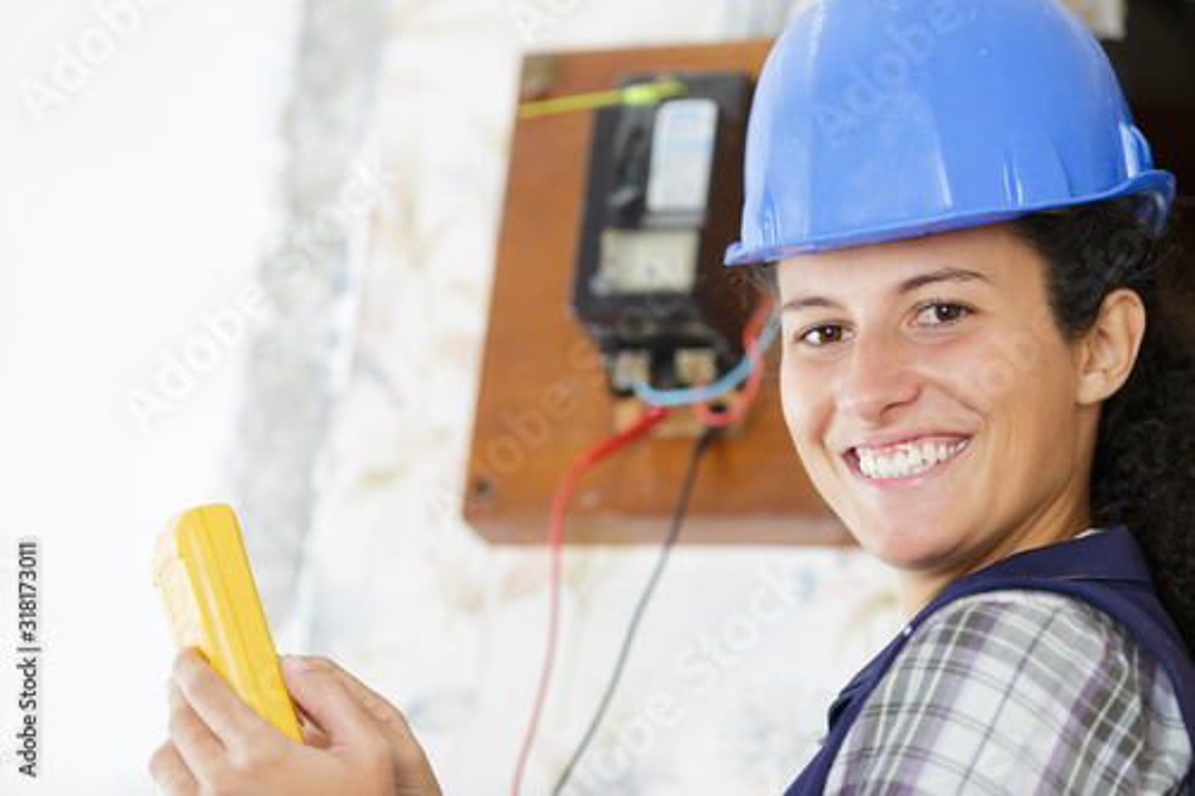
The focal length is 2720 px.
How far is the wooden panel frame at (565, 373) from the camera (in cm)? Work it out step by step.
Edges: (656, 47), (656, 542)
True size ≈ 30.6 cm
Size in pixels = 542 − 47 = 495 px
Distance from the camera = focal length × true size ÷ size in pixels = 2720 × 30.6 ÷ 495 = 168.1 cm
